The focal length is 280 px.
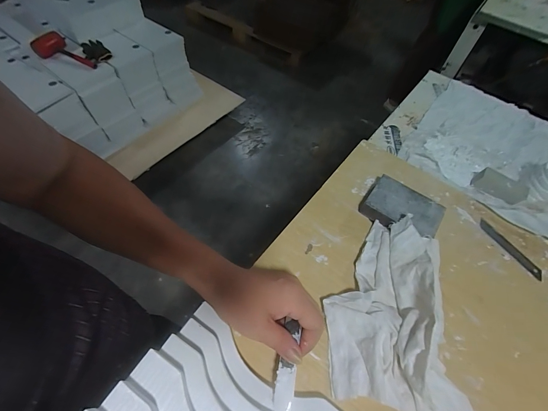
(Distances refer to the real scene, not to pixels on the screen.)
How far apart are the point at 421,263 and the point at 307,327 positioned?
160mm

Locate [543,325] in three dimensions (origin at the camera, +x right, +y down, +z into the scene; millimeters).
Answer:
(326, 146, 344)

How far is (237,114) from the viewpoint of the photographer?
1774 millimetres

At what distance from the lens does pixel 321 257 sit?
0.375m

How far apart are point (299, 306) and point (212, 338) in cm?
10.4

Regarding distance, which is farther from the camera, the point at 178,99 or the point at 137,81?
the point at 178,99

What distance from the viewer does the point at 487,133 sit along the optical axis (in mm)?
534

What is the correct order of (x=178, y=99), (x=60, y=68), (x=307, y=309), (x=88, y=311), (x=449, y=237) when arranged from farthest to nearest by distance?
1. (x=178, y=99)
2. (x=60, y=68)
3. (x=88, y=311)
4. (x=449, y=237)
5. (x=307, y=309)

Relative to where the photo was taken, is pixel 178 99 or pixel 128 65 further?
pixel 178 99

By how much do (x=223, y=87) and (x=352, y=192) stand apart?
4.966 ft

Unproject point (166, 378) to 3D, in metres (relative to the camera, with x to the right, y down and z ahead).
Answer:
(-0.092, 0.149, 0.244)

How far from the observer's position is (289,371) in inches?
10.77

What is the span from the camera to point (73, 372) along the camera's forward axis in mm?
421

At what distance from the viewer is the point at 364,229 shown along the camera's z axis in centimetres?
39.9

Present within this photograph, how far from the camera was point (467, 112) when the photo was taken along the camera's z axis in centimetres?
56.6

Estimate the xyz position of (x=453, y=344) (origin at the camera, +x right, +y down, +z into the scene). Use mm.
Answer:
(207, 161, 327)

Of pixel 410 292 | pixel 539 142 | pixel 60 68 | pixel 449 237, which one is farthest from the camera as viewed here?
pixel 60 68

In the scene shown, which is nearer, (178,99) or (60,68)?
(60,68)

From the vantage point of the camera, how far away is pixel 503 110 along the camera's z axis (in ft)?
1.872

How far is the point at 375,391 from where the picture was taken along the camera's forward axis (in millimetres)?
280

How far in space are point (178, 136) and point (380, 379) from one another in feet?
4.946

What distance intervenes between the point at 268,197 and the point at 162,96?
2.653 ft

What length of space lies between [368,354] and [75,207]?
1.068ft
